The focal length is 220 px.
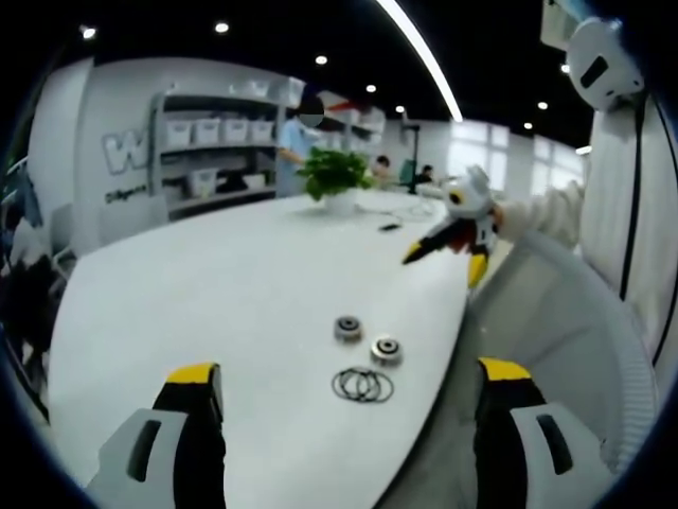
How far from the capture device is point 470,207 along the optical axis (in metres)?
0.30

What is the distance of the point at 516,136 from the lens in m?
3.25

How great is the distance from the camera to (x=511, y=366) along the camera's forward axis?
0.08m

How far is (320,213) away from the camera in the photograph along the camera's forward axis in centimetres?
103.1

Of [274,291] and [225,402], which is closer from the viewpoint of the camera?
[225,402]

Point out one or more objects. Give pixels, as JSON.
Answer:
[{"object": "rings", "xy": [362, 385]}]

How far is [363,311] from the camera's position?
37.0cm

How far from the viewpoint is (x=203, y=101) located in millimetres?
1516

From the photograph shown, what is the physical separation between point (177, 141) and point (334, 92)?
3002 mm

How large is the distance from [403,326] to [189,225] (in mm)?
960

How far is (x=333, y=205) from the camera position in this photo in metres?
0.98

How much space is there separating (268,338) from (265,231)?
530 millimetres

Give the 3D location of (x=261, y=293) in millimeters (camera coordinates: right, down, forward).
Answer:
(-155, 59, 401)

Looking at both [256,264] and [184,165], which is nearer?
[256,264]

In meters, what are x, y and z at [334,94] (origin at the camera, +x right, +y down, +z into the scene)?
(-0.173, -3.001, 3.260)

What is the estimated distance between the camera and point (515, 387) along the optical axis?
64mm

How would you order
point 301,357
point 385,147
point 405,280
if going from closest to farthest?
1. point 301,357
2. point 405,280
3. point 385,147

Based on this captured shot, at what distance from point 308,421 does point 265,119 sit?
3.13 meters
